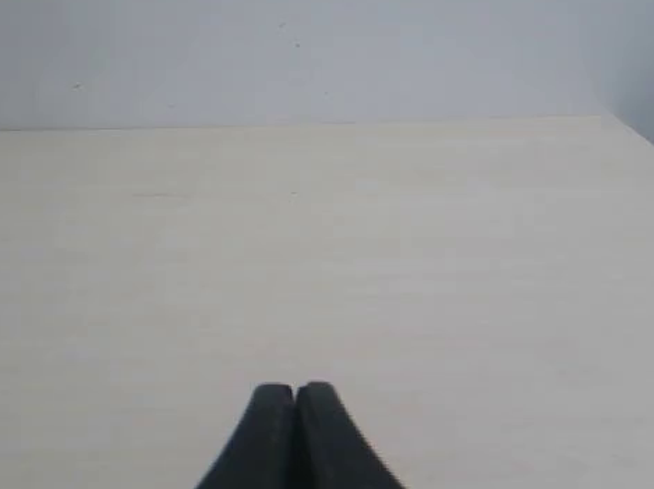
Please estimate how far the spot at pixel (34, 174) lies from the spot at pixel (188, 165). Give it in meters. My estimate is 0.13 m.
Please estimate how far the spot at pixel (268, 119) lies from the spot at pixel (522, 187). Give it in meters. My estimate is 0.25 m.
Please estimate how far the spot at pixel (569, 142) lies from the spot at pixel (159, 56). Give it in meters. My estimate is 0.40 m.
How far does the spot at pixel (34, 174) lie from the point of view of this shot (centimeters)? Depth: 58 cm.
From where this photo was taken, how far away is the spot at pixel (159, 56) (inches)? Approximately 25 in.
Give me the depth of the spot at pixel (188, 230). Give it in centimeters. 52 cm or so.
